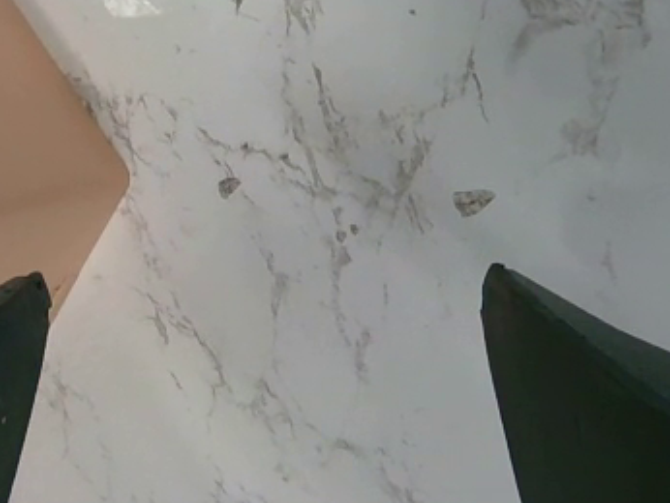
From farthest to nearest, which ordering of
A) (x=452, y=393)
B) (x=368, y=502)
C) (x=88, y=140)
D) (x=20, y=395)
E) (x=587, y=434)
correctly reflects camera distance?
(x=88, y=140) → (x=368, y=502) → (x=452, y=393) → (x=20, y=395) → (x=587, y=434)

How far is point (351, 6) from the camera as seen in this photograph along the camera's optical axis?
19.5 cm

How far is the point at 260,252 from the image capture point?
24.1cm

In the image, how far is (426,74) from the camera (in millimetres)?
187

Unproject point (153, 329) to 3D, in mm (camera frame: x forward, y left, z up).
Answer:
(288, 69, -30)

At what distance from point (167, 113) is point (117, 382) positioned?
0.125 meters

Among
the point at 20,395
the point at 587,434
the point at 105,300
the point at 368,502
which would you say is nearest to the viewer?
the point at 587,434

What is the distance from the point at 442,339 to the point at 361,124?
2.41 inches

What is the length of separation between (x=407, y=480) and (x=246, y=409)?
65 mm

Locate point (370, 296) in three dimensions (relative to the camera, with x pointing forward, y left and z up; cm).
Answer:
(21.8, -1.0, -1.3)

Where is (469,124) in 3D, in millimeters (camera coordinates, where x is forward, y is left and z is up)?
(184, -32, 31)

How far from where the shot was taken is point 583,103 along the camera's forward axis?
0.166 meters

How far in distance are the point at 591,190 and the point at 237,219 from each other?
0.114 m

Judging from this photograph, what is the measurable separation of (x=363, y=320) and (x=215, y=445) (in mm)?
96

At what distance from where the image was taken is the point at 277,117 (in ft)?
0.724

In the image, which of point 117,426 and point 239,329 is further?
point 117,426

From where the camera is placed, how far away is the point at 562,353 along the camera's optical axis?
0.371 feet

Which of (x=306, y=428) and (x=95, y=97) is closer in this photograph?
(x=306, y=428)

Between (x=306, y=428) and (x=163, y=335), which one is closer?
(x=306, y=428)

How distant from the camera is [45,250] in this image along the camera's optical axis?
27.4cm

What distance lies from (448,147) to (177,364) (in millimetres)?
146

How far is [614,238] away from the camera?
171 mm

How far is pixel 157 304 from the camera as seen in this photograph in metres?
0.282
